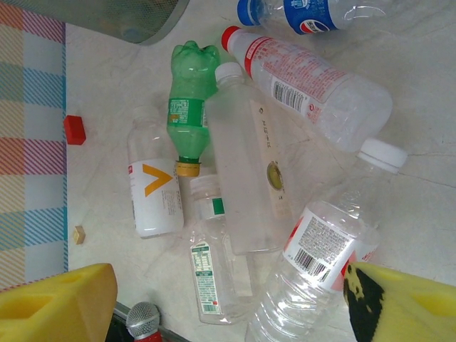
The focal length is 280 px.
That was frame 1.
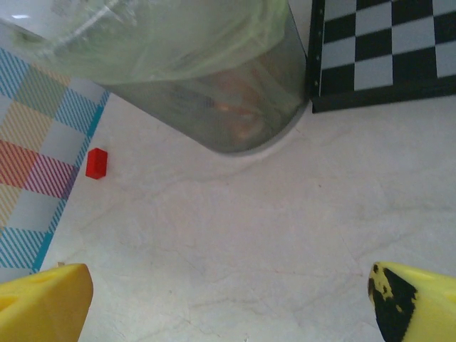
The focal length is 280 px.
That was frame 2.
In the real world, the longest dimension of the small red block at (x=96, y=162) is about 66 mm.
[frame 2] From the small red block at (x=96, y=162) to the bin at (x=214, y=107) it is 390 mm.
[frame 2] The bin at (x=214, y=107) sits 308 mm from the camera.
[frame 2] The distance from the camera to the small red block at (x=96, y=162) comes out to 592 mm.
